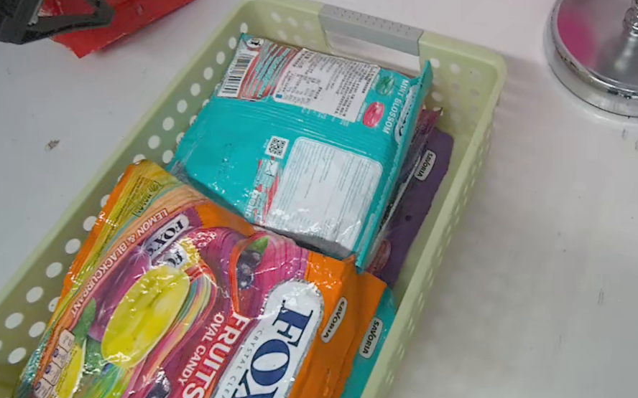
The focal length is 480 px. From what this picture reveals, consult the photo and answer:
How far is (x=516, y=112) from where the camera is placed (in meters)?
0.37

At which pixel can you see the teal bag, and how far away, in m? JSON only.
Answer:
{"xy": [301, 140], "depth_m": 0.318}

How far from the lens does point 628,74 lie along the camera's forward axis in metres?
0.34

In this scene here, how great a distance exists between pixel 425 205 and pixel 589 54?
0.18 m

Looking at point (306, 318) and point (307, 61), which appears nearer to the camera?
point (306, 318)

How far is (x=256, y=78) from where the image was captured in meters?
0.35

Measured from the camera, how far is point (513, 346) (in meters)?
0.29

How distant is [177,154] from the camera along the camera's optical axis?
1.180 feet

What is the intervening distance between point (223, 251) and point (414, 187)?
0.14 m

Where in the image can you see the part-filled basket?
[460, 162]

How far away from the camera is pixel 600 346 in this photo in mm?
279

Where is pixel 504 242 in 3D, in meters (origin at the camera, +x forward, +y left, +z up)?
(0.323, -0.132, -0.029)

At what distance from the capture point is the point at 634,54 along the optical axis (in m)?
0.34

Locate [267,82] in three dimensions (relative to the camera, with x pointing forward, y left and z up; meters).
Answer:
(0.347, 0.033, 0.077)

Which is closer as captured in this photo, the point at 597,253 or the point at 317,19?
the point at 597,253

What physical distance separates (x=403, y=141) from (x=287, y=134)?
7.7cm

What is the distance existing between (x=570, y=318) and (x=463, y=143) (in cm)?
13.9

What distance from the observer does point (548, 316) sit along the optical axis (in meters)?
0.29

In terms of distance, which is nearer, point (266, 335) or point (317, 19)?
point (266, 335)
